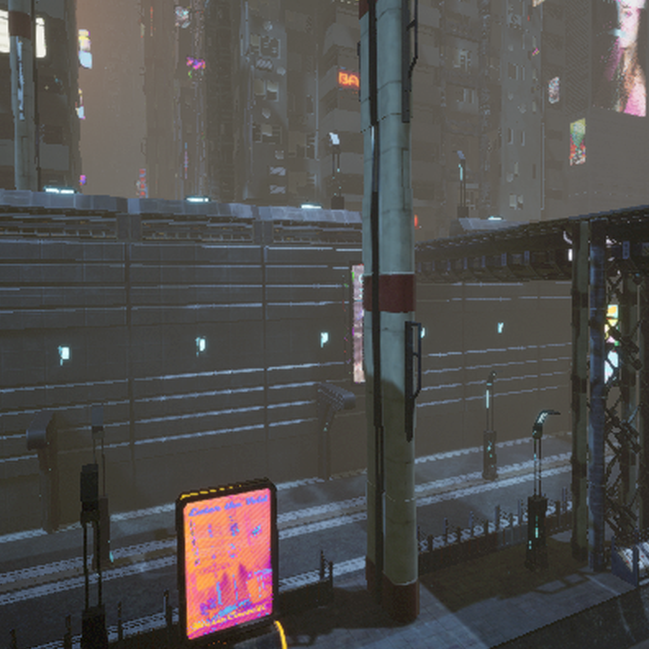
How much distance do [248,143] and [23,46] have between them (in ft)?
47.5

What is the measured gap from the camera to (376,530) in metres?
16.1

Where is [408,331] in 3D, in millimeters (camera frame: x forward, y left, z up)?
(14640, -2437, -192)

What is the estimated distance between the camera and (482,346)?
103 ft

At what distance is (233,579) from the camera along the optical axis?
18605 millimetres

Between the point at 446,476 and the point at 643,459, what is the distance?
1090 cm

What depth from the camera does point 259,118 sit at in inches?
1450

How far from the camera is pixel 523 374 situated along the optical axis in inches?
1283

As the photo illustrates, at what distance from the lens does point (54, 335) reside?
926 inches

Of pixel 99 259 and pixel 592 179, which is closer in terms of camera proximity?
pixel 99 259

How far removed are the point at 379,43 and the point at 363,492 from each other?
19.4 meters

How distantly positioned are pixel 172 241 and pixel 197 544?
13089 mm

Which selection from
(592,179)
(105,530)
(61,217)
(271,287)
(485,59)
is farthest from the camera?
(592,179)

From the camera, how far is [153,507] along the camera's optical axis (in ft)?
82.7

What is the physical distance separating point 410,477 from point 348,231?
643 inches

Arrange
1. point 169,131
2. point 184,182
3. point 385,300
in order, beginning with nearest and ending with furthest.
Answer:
point 385,300 < point 184,182 < point 169,131

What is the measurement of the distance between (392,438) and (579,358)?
755 centimetres

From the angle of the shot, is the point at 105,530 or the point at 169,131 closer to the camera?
the point at 105,530

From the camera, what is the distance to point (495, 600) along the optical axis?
53.1ft

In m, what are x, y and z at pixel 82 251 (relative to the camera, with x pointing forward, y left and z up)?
(23.48, 10.06, 3.14)

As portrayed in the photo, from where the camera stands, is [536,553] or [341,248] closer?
[536,553]

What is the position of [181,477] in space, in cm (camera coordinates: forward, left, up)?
(2567, 651, -710)

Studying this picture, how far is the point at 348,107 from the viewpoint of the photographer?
37865 mm
